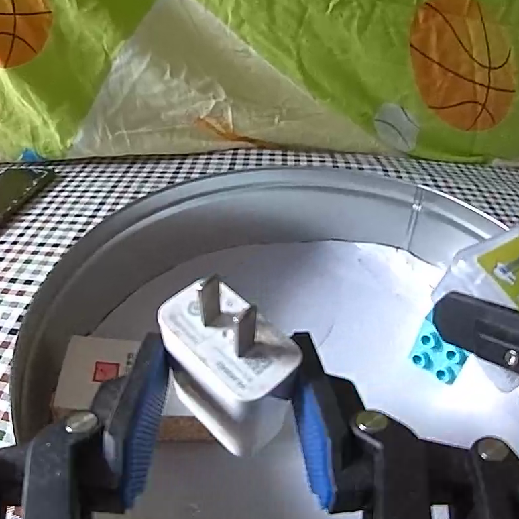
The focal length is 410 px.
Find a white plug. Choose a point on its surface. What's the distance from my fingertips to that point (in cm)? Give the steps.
Where the fingertips would meet: at (225, 347), depth ≈ 13.1 cm
White plug: at (232, 358), depth ≈ 9.6 cm
Forward = object depth - fingertip depth = 9.6 - 13.1 = -3.5 cm
Right of the fingertips ≈ 0.2 cm
Down from the fingertips ≈ -0.6 cm
Total distance = √(forward² + right² + down²) = √((-3.5)² + 0.2² + (-0.6)²) = 3.6 cm
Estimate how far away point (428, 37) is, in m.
0.356
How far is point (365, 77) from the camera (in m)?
0.397
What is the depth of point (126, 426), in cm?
7.5
